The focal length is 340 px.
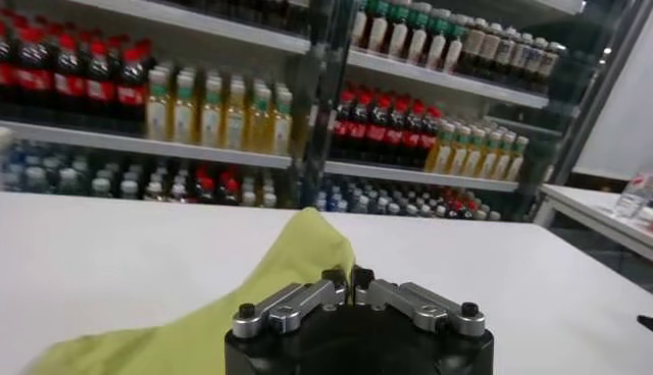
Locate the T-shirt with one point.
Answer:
[260,297]

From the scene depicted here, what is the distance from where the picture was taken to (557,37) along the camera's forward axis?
134.0cm

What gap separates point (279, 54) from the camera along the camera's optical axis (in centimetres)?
125.2

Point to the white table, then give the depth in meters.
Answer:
[103, 255], 0.399 meters

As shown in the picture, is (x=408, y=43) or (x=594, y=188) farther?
(x=594, y=188)

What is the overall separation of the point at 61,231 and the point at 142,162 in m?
0.82

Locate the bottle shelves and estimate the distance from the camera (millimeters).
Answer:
(256, 103), 1036 millimeters

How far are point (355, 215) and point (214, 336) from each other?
1.245 ft

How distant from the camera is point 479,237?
2.251ft

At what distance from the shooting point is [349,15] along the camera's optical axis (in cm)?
88.3

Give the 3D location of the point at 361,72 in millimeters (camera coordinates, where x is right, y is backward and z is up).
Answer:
(142, -1364, 487)

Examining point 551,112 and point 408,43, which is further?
point 551,112

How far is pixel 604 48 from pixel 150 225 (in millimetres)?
1514

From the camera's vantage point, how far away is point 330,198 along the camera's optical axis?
4.278 feet

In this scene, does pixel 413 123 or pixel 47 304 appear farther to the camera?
pixel 413 123

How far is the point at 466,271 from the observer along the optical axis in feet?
1.82

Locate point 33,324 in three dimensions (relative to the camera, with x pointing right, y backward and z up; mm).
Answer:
(-264, -300, -118)

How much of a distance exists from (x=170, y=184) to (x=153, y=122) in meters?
0.23

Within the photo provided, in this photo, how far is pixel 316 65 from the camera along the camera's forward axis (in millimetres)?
951

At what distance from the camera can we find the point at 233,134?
1035 mm
